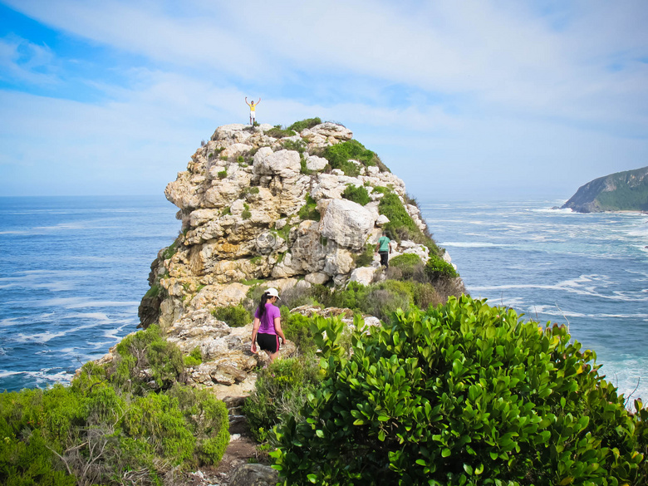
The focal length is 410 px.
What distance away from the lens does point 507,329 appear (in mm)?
3148

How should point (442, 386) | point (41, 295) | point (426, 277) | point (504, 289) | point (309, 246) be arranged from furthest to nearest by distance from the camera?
point (41, 295) > point (504, 289) > point (309, 246) > point (426, 277) > point (442, 386)

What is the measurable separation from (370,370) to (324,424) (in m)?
0.58

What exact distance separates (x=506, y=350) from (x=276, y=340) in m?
4.57

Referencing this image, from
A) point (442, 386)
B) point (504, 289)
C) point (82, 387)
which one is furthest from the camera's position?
point (504, 289)

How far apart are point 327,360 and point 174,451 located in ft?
7.04

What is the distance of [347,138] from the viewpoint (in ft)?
74.8

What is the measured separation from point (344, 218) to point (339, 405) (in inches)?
479

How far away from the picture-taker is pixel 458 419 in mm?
2562

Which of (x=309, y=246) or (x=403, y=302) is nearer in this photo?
(x=403, y=302)

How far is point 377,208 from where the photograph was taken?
16.9 meters

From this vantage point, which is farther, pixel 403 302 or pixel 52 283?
pixel 52 283

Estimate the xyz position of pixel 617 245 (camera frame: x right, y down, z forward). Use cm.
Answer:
(3748, 32, 5197)

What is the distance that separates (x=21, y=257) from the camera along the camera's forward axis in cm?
5572

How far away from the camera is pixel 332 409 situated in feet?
9.65

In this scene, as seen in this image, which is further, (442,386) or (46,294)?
(46,294)

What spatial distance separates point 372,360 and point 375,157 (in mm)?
20443

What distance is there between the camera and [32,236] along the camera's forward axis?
76.3 m

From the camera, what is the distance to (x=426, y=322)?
2.97 m

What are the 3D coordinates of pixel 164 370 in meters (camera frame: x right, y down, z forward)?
(-2.57, 2.04, 6.54)

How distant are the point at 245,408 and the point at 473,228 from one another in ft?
229

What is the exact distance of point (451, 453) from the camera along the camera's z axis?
251 cm

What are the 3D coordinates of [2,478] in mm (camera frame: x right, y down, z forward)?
(-2726, 2003, 3457)
